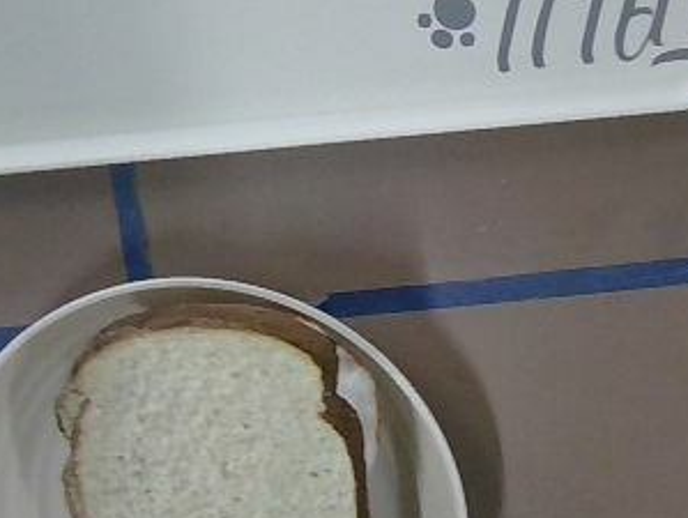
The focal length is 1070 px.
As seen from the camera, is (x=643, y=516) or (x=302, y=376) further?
(x=643, y=516)

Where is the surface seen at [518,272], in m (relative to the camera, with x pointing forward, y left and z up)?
(0.389, -0.064, -0.005)

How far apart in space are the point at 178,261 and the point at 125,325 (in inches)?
2.01

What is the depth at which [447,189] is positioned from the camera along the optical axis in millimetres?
387

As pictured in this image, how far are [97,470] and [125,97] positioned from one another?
5.31 inches

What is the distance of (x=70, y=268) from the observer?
1.370ft

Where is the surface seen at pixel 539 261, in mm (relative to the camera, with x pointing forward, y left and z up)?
(387, -71, -1)

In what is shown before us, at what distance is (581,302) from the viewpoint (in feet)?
1.272

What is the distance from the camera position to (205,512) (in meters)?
0.389

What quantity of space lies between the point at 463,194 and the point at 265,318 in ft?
0.282

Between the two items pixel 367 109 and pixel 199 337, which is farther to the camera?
pixel 367 109

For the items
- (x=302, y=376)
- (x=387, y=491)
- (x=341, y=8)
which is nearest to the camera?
(x=302, y=376)

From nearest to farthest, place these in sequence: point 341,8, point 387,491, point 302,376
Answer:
point 302,376 < point 341,8 < point 387,491

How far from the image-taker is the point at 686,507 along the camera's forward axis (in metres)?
0.397

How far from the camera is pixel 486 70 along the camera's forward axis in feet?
1.225

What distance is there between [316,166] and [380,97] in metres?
0.035

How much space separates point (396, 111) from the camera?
38.1cm

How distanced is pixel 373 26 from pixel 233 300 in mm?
111

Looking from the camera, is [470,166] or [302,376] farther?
[470,166]

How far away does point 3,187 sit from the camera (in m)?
0.415

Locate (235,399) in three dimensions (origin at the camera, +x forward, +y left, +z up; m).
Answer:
(0.365, 0.036, -0.047)

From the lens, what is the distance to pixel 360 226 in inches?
15.57
